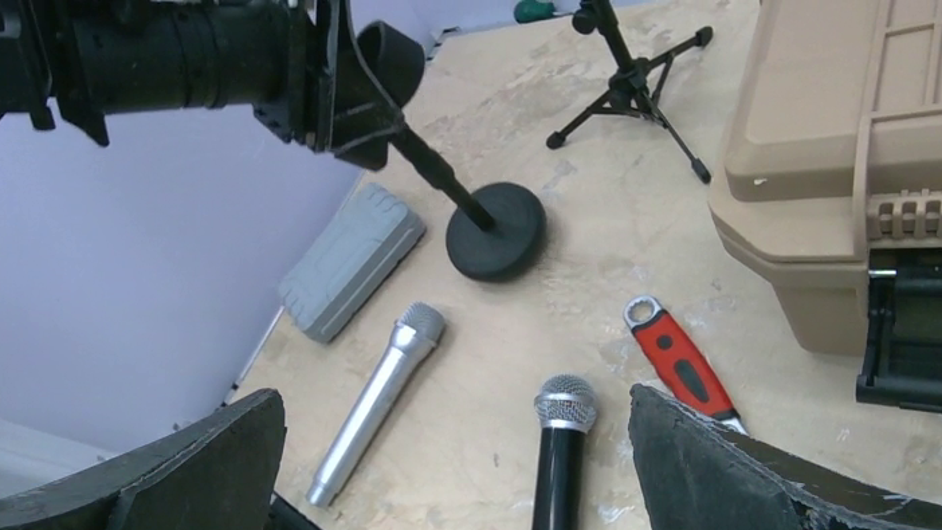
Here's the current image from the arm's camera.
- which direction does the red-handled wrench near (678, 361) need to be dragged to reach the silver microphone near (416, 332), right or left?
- Left
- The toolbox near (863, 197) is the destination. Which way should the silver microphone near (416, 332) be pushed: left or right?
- Right
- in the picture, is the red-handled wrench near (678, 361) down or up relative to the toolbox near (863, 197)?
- Down
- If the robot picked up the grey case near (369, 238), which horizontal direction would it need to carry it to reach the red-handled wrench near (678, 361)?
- Right
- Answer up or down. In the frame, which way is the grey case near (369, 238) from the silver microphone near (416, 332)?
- Up
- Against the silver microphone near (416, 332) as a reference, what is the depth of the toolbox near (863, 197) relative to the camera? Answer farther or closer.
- Closer
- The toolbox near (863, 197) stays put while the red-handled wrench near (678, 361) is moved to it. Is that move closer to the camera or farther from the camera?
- Closer
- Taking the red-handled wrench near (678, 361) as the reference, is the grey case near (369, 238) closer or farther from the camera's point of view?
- Farther
